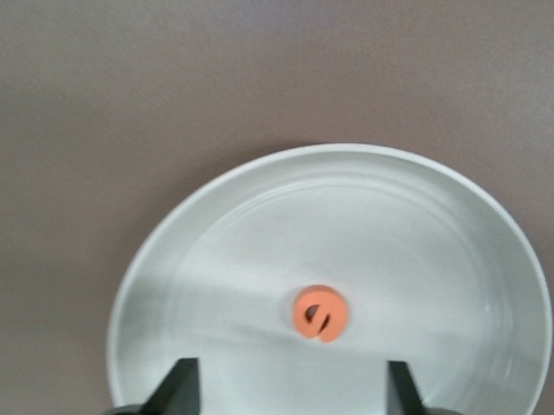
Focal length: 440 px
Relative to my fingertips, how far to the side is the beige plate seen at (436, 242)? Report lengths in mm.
63 to the right

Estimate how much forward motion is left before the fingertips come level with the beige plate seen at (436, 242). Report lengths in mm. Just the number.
45

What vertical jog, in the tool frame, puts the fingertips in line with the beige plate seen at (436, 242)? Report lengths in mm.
45 up

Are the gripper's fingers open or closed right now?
Open

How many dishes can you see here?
Just one

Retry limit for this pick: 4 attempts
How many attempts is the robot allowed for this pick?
The robot is allowed 4 attempts.

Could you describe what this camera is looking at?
A pale round dish with a raised rim sits on a plain brownish surface. A small orange rounded piece with slanted openings lies inside it, and two dark gripper fingers reach in from the bottom edge.

